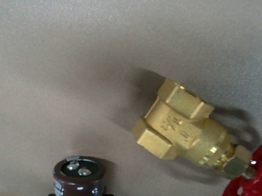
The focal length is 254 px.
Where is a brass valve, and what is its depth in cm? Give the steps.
Pixel: (182, 134)
Edge pixels: (150, 108), (244, 171)
Apparent size = √((244 - 150)² + (171 - 108)²) = 113 px
Real size ≈ 5.2 cm
Depth = focal length · real size / apparent size = 254 · 5.2 / 113 = 11.7 cm
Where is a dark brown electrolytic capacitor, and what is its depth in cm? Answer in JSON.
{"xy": [79, 188], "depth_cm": 13.2}
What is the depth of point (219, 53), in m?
0.128
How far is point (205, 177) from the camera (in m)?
0.151
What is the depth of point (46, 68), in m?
0.142
